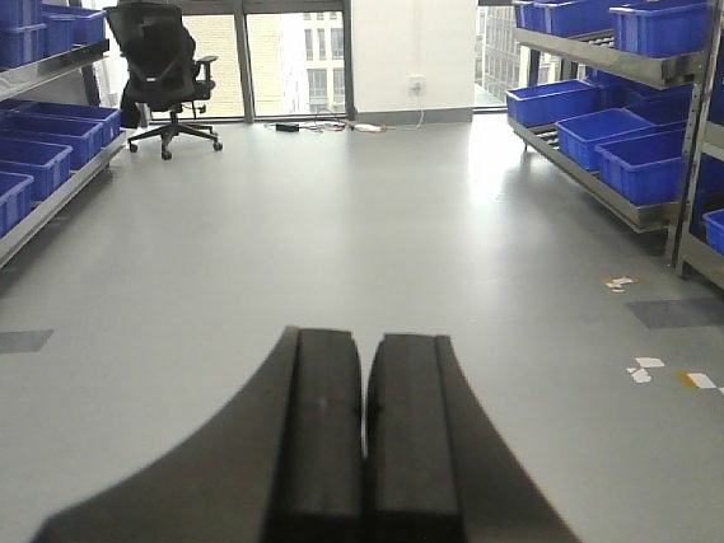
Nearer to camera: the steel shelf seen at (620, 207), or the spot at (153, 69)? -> steel shelf seen at (620, 207)
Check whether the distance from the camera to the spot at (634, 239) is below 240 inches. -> Yes
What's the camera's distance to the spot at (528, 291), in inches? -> 87.3
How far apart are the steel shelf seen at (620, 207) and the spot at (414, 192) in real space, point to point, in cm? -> 108.7
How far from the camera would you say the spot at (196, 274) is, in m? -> 2.414
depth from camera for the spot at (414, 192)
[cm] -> 325.3
